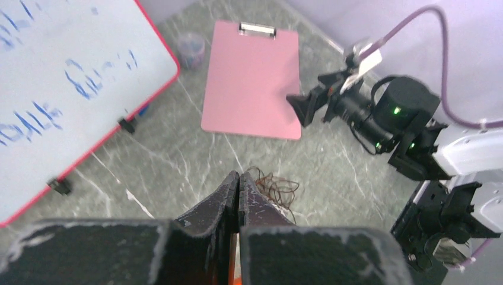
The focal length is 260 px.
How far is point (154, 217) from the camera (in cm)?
46.6
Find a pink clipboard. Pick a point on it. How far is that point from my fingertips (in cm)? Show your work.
Where the fingertips would meet: at (240, 174), depth: about 14.9 cm
Pink clipboard: at (254, 59), depth: about 62.3 cm
Ahead = object depth - fingertip depth = 62.3 - 14.9 = 47.4 cm
Right of the fingertips: about 1.4 cm
Down from the fingertips: about -22.4 cm
Total distance = sqrt(ahead^2 + right^2 + down^2) = sqrt(47.4^2 + 1.4^2 + (-22.4)^2) = 52.4 cm
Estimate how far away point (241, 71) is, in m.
0.605
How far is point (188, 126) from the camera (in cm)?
53.7
